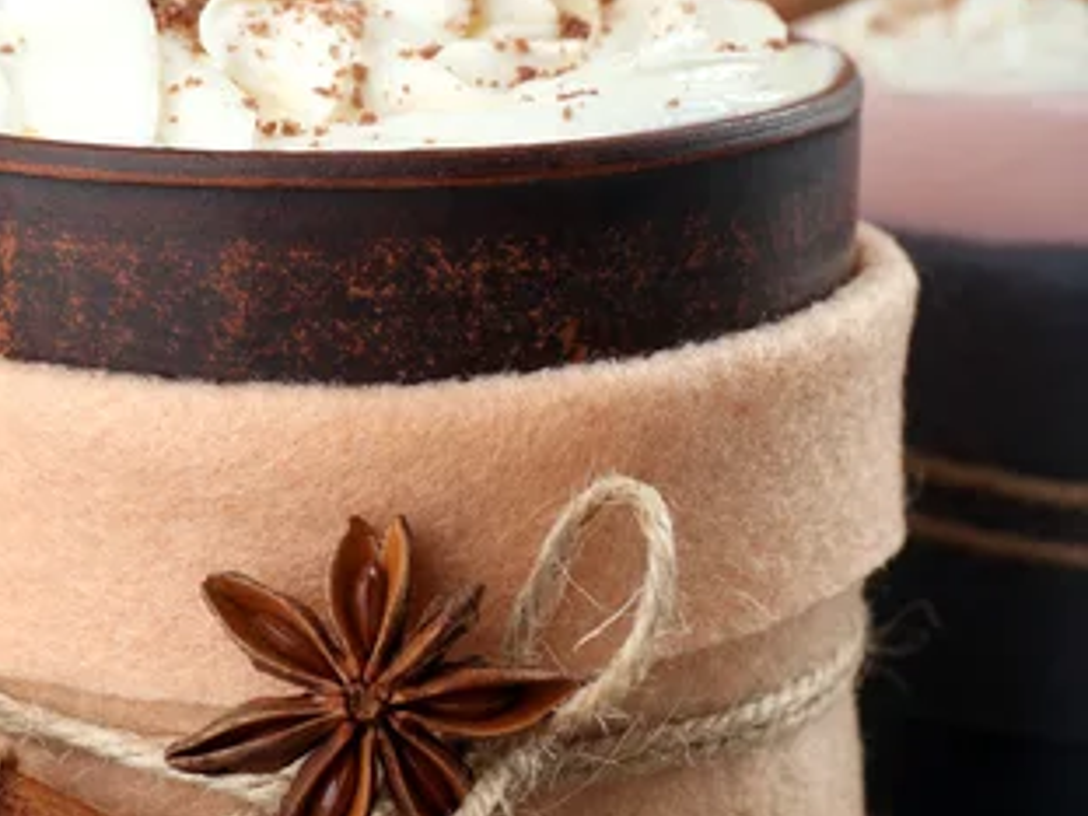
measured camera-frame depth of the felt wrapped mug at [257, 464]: 14.8 inches
